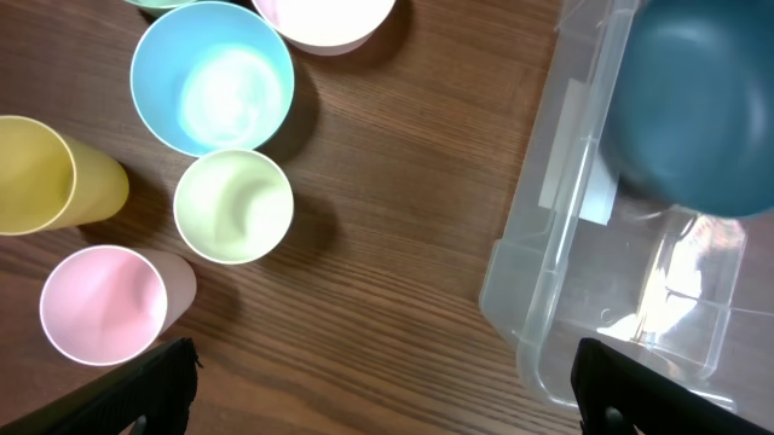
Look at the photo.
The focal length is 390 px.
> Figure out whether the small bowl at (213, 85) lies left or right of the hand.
left
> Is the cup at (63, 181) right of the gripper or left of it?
left
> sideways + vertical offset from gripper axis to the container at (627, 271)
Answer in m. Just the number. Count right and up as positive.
[0.226, -0.134]
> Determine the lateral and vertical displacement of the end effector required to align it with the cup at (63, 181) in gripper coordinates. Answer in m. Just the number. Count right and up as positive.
[-0.272, -0.043]
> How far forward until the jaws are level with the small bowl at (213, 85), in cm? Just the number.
28.2
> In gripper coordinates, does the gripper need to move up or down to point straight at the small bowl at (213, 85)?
up
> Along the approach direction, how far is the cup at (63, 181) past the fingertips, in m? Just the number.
0.234
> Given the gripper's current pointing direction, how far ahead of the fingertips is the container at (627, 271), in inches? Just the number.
9.4
